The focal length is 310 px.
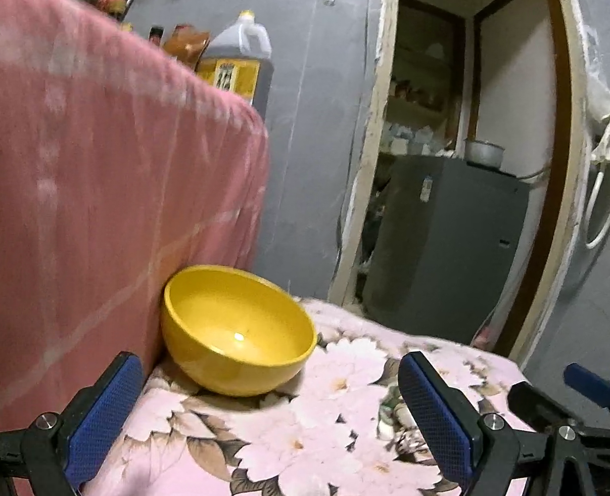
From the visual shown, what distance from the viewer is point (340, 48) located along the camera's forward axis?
606mm

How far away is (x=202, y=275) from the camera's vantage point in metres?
0.29

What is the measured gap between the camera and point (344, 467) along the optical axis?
0.19 m

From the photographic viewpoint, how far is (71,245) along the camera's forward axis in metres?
0.09

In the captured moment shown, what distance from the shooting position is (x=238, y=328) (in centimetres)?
31.8

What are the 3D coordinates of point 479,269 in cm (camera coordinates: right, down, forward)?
(73.1, 7.6, 114.7)

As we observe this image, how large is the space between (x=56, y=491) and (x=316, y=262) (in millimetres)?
709

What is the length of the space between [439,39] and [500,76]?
60.3 cm

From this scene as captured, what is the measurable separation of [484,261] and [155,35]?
1354 mm

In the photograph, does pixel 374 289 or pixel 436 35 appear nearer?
pixel 374 289

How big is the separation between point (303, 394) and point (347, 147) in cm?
55.1

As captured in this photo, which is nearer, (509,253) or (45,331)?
(45,331)

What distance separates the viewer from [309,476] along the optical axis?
0.17m

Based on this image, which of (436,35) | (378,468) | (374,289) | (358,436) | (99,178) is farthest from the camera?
(436,35)

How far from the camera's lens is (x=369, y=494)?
0.537 ft

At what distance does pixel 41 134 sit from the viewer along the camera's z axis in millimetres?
59

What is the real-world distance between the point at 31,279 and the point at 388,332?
1.217ft

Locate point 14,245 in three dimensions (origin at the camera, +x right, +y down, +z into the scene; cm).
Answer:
(-8.1, -0.2, 5.9)

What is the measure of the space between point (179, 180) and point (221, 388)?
0.511ft

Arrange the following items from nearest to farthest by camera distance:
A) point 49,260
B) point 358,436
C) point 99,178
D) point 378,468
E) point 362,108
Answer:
point 49,260, point 99,178, point 378,468, point 358,436, point 362,108

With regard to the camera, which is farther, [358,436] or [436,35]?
[436,35]

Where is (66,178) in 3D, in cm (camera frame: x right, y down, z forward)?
(-7.6, -2.4, 7.7)

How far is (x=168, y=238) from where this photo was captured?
0.21 m
